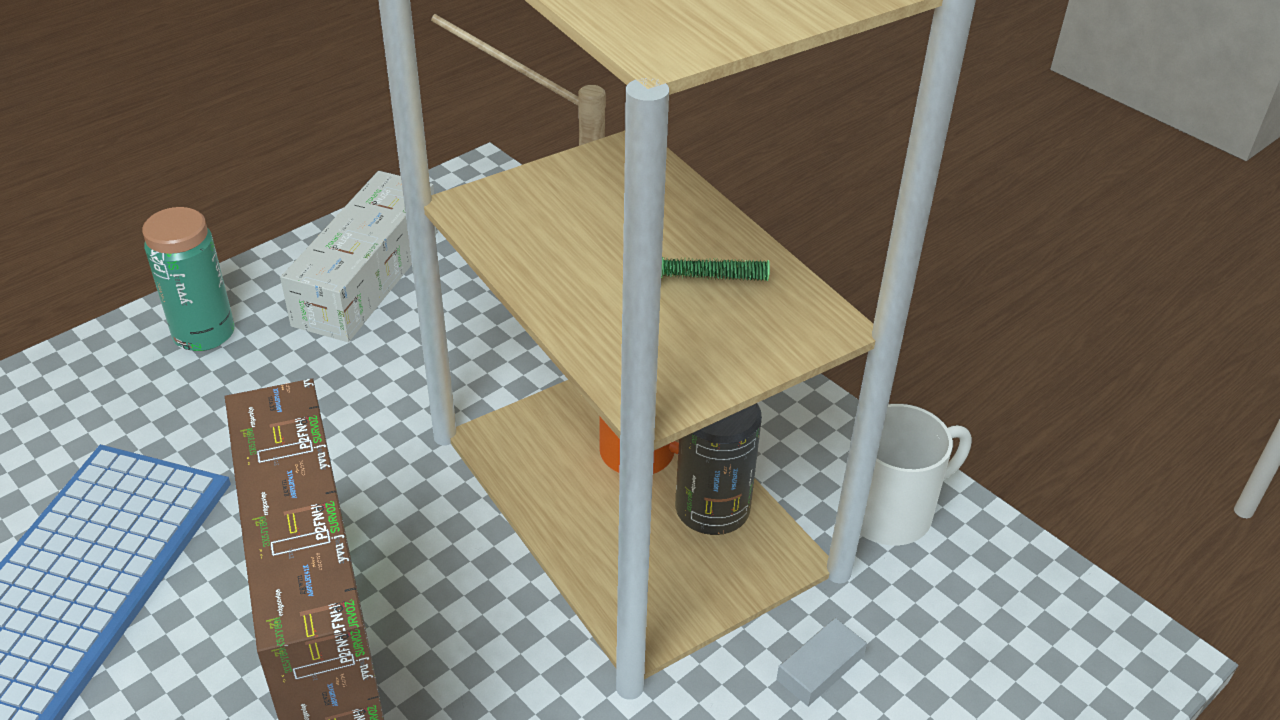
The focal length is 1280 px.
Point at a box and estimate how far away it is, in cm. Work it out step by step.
Position in the image: (351, 262)
Opposite edges: (323, 230), (389, 291)
Size in the image = sqrt((389 - 323)^2 + (291 - 230)^2) = 90 px
Real size ≈ 9.0 cm
Depth = focal length * real size / size in the image = 1280 * 9.0 / 90 = 128.0 cm
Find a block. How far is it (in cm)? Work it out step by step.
Position in the image: (821, 661)
Opposite edges: (789, 690), (853, 632)
Size in the image = sqrt((853 - 789)^2 + (690 - 632)^2) = 86 px
Real size ≈ 7.1 cm
Depth = focal length * real size / size in the image = 1280 * 7.1 / 86 = 105.7 cm
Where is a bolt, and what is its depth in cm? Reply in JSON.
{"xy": [717, 269], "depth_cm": 92.5}
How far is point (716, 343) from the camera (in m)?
0.889
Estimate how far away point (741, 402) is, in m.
0.847
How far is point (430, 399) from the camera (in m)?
1.146
